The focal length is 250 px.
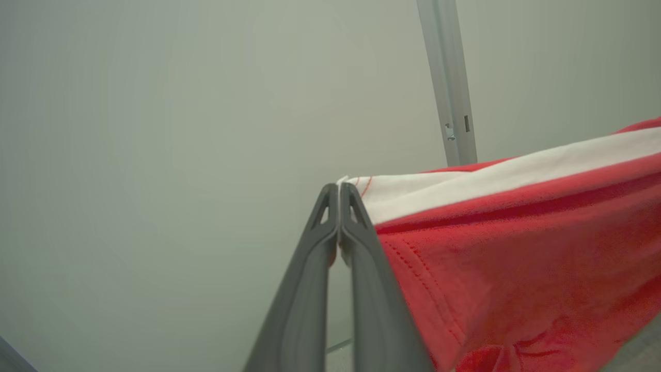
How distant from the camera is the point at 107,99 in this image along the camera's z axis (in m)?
0.381

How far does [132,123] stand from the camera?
0.403 metres

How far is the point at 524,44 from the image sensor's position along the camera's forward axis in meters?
0.482

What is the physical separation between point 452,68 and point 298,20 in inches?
11.70

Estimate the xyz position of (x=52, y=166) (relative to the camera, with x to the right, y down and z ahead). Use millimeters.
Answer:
(-459, -19, 389)

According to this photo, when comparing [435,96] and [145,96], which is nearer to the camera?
[145,96]

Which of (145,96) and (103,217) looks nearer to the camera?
(145,96)

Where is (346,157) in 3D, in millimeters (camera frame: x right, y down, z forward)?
(30, -39, 478)

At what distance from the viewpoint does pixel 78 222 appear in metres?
0.425

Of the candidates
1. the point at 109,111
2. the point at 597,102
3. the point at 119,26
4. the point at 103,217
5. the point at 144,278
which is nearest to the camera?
the point at 119,26

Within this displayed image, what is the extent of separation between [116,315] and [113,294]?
5.3 cm

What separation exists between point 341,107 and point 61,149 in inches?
18.03

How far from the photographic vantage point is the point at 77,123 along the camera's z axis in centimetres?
37.6

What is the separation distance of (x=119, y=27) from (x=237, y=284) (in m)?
0.481

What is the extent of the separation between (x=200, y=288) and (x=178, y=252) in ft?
0.292

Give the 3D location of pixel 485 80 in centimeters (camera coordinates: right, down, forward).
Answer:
(30.6, -19.2, 49.0)

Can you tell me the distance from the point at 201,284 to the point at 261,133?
326 millimetres

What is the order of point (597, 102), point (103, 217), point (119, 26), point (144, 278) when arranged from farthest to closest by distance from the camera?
point (597, 102) > point (144, 278) > point (103, 217) > point (119, 26)

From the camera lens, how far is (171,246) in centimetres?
46.5

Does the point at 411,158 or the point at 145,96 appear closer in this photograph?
the point at 145,96

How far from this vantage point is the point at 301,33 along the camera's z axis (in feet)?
1.346

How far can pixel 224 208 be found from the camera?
1.522ft

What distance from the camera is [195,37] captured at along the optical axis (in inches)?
15.10
